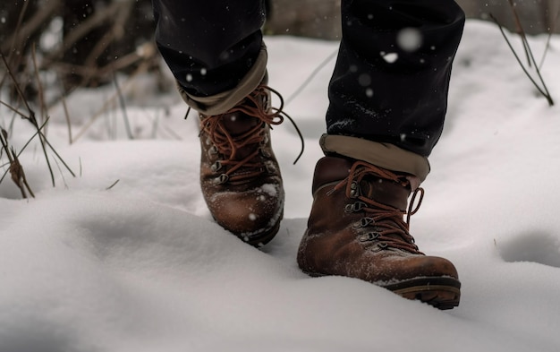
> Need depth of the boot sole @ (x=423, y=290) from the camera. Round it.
1.1 metres
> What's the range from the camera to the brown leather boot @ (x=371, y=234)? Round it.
1.2 metres
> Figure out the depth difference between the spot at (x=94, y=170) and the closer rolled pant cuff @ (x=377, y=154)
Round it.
0.3 metres
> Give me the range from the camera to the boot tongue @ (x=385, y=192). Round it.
1.3 metres
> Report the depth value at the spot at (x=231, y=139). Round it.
1.4 metres
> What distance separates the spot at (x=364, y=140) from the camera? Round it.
1.3 metres
